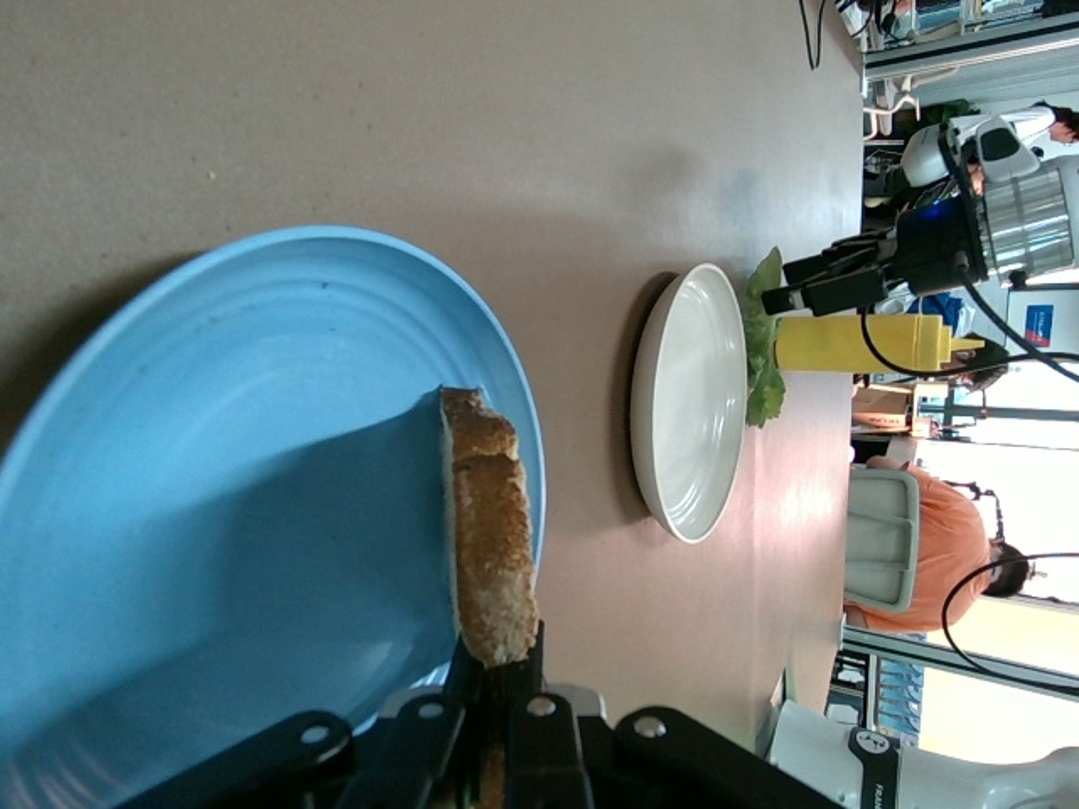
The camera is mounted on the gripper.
<question>Find the true width of the bread slice located at <489, 526>. In cm, please. Roughly is fine. Format: JSON</question>
<answer>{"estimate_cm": 2}</answer>
<question>Which of these two is further from the camera: the plate located at <226, 565>, the bread slice located at <489, 526>? Format: JSON</question>
<answer>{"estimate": "plate"}</answer>
<question>Based on this photo, what's the distance between the plate located at <226, 565> and the bread slice located at <489, 526>, in cm? Roughly is fine. Format: JSON</question>
<answer>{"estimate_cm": 8}</answer>
